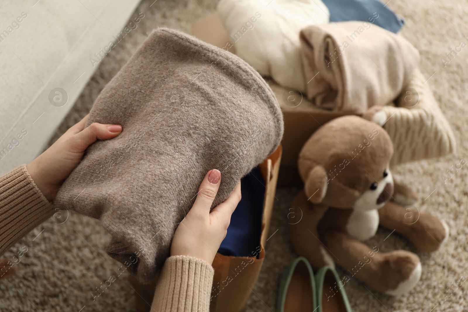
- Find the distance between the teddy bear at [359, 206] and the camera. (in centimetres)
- 83.0 cm
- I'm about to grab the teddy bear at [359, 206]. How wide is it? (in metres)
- 0.245 m
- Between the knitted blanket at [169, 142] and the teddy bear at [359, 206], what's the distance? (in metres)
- 0.436 m
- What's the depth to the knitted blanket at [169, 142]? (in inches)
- 22.1 in
